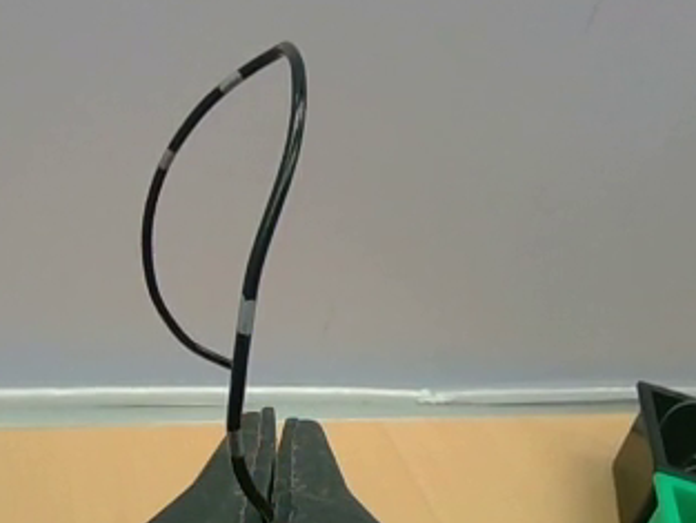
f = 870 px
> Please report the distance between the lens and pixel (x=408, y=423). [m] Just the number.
0.697
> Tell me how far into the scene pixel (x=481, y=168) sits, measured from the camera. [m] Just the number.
0.660
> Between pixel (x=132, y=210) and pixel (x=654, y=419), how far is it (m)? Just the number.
0.406
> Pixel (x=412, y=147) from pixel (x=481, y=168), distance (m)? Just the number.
0.062
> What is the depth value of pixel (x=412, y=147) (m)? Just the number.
0.630
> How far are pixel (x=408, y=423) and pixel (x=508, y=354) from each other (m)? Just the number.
0.130
